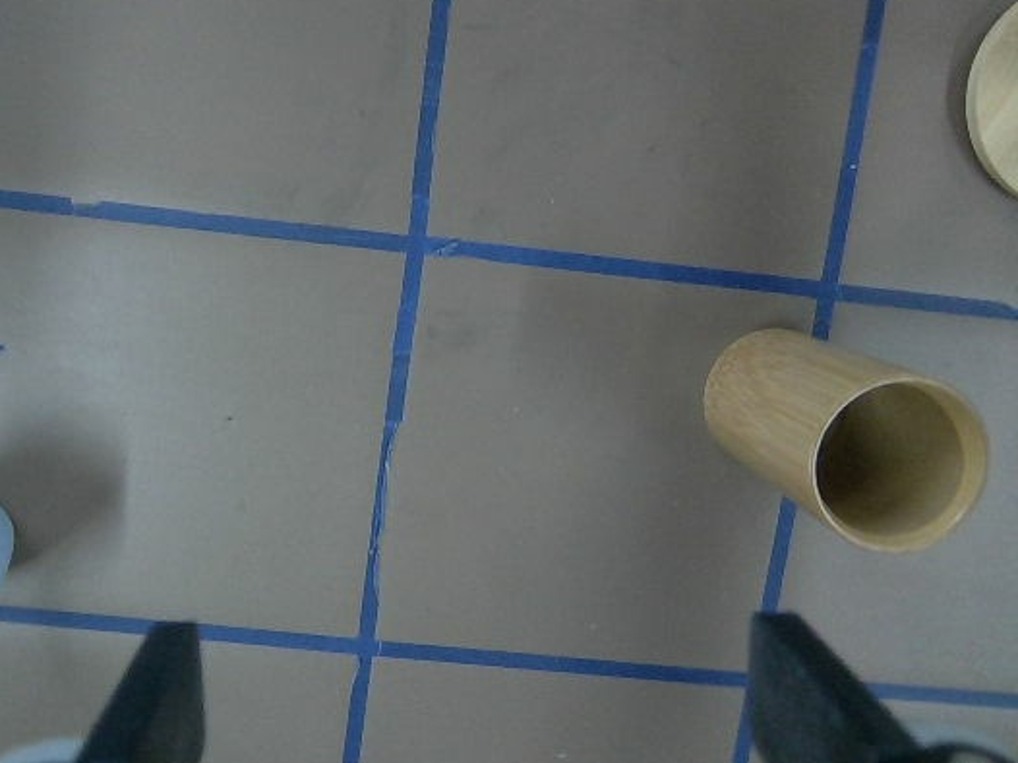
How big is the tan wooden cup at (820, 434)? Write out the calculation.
Real size ≈ 14.4 cm
Edge pixels: (704, 393), (979, 492)
Apparent size = √((979 − 704)² + (492 − 393)²) = 292 px
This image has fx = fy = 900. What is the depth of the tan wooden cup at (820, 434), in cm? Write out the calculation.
Depth = focal length × real size ÷ apparent size = 900 × 14.4 ÷ 292 = 44.4 cm
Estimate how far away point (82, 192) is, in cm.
49.4
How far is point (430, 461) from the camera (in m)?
0.52
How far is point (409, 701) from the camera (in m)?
0.54
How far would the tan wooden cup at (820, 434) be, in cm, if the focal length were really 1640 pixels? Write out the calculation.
Depth = focal length × real size ÷ apparent size = 1640 × 14.4 ÷ 292 = 80.9 cm
